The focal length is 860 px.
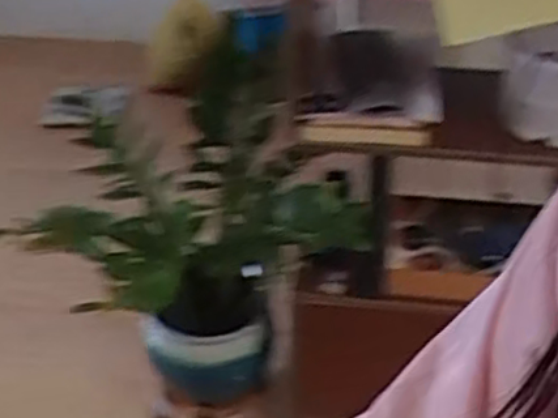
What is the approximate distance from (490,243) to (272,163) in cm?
45.0

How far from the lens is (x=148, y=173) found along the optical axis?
1615 millimetres

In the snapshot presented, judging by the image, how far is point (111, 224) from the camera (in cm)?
144.0

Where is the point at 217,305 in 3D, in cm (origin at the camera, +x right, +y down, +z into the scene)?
(-12.0, 18.7, 167.6)

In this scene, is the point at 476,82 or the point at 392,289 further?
the point at 392,289

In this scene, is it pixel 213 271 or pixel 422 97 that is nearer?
pixel 422 97

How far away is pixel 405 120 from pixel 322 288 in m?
0.39

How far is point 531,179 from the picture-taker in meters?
1.63

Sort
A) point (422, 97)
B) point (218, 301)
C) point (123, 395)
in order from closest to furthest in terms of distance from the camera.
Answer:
point (422, 97) < point (218, 301) < point (123, 395)

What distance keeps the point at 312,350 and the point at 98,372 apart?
542 mm

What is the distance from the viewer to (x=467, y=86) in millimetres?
1385

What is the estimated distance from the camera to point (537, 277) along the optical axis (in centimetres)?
37.5

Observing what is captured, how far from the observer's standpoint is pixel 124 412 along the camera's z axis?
1.89 metres

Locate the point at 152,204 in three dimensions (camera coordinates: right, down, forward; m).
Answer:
(-0.244, -0.009, 1.658)

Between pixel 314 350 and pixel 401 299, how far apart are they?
221mm

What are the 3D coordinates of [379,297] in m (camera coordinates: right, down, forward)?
(0.189, 0.166, 1.626)

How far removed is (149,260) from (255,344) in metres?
0.37

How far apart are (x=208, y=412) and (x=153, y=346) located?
209 millimetres

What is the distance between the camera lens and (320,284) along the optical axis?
1574 millimetres

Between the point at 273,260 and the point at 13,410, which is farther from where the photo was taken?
the point at 13,410

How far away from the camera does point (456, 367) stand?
1.462ft

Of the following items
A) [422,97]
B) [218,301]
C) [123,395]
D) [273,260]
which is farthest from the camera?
[123,395]

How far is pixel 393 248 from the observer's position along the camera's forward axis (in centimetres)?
163.2
